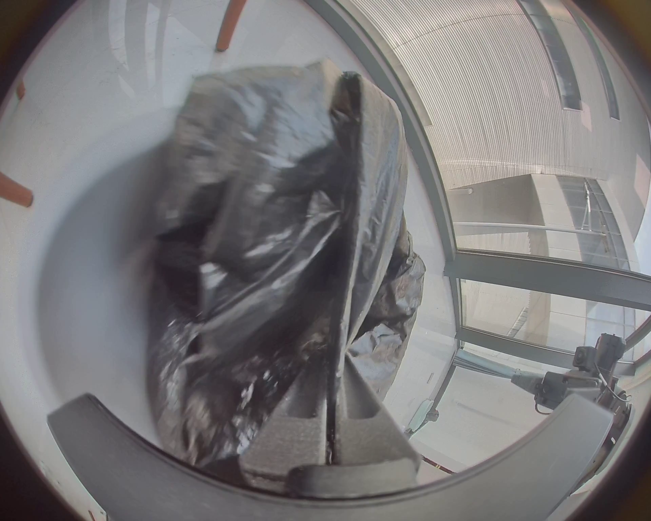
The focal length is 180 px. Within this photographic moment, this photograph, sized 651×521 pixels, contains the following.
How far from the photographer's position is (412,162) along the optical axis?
0.59 metres
